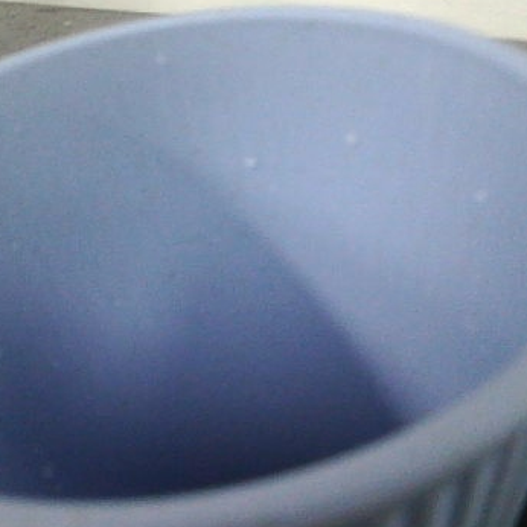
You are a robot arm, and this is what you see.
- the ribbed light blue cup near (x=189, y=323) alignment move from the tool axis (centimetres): left 0.5, up 2.3
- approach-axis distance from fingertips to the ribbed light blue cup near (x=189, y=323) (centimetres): 1.6
